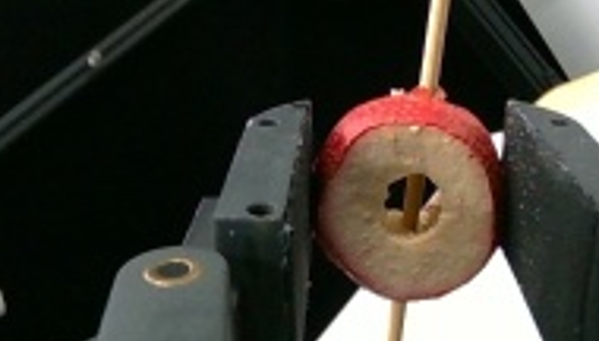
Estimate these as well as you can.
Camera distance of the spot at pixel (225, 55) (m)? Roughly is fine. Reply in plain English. The camera is 1.5 metres from the spot at pixel (225, 55).
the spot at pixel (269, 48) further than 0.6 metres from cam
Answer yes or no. yes
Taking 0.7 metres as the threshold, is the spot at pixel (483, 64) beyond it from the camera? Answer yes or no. yes
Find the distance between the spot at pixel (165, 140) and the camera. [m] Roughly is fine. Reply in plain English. 1.4 metres or so.
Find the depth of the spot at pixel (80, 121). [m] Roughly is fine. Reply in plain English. It's roughly 1.3 metres from the lens.
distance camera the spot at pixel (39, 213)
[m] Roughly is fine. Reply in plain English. About 1.3 metres from the camera.
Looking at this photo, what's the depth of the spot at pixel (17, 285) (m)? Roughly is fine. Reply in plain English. About 1.3 metres.
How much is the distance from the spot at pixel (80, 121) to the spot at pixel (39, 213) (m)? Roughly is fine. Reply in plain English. It's about 0.2 metres.
